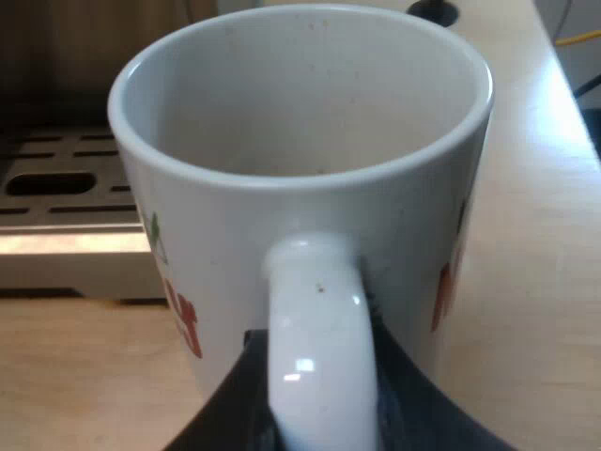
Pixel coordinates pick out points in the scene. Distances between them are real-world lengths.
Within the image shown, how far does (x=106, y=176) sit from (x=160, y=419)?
0.150 meters

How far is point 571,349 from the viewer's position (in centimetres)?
32.8

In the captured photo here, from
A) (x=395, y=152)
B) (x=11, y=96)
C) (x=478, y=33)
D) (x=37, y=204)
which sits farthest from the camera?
(x=478, y=33)

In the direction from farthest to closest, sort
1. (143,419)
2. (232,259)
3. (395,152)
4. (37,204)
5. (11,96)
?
(11,96), (37,204), (143,419), (395,152), (232,259)

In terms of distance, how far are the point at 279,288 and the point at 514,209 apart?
336mm

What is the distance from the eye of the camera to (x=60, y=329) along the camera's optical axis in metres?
0.353

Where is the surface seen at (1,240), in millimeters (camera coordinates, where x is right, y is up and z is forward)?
(-176, -2, 331)

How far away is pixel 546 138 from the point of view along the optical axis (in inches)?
17.35

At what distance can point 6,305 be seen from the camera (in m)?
0.366

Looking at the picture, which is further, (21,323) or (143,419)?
(21,323)

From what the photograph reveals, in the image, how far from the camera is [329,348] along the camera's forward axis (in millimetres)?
84

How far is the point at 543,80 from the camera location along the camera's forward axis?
0.487m

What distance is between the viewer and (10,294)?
37.1 cm

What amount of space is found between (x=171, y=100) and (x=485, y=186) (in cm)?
31.3

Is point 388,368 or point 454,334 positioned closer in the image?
point 388,368

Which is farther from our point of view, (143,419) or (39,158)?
(39,158)

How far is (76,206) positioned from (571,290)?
0.991 feet

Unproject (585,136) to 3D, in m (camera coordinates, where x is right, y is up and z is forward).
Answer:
(0.210, 0.076, 0.440)

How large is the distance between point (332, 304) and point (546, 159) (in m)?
0.383

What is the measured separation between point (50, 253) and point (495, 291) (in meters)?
0.263

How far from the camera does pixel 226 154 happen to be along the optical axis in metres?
0.166

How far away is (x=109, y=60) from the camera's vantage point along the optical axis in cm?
37.0

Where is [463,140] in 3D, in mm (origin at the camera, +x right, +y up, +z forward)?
(30, 18, 111)
